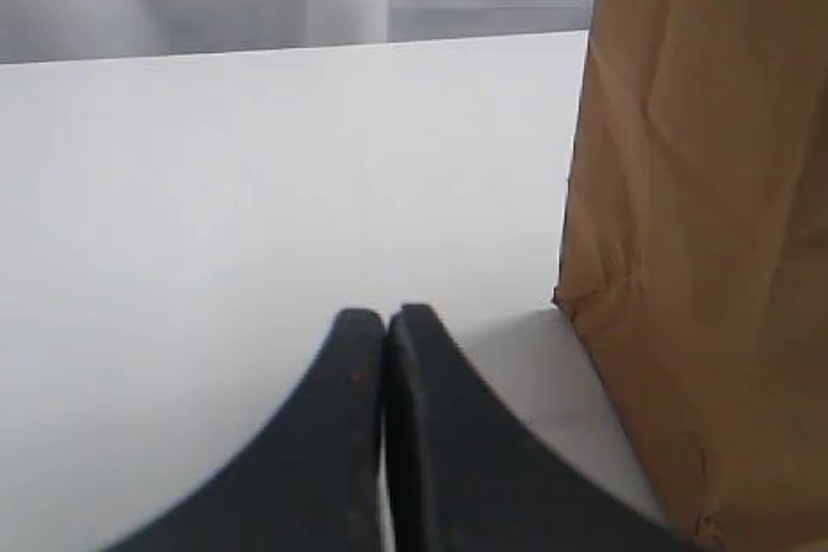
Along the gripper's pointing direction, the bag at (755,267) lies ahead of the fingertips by 115 millimeters.
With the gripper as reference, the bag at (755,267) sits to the right.
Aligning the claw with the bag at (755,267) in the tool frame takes 101 millimeters right and 37 millimeters down.
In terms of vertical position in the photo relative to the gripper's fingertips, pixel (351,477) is further down.
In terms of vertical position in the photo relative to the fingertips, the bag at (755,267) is further up.
